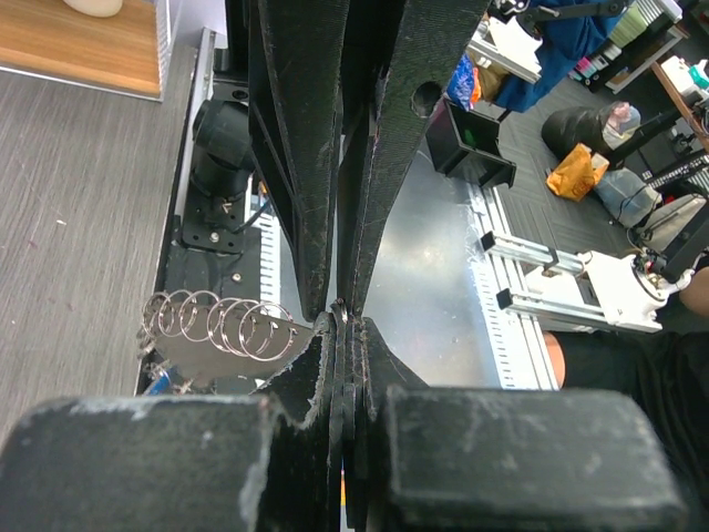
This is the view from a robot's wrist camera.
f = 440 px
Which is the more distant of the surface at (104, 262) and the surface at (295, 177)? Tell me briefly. The surface at (104, 262) is deeper.
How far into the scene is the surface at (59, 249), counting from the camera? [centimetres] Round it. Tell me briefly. Close to 42 centimeters.
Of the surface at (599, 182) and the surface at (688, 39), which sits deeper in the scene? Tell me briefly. The more distant is the surface at (688, 39).
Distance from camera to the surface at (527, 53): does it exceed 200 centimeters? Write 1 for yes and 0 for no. 0
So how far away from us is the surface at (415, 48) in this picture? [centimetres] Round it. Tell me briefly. About 11 centimeters from the camera.
